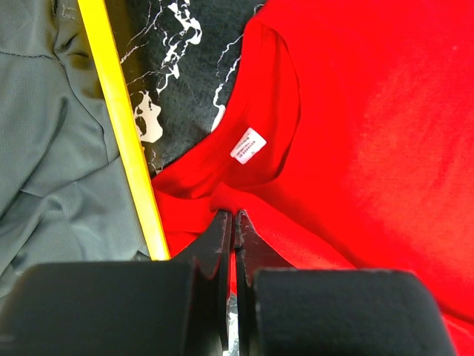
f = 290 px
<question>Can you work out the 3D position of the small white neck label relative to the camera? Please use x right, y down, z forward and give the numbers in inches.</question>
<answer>[0.4, -1.2, 9.7]</answer>
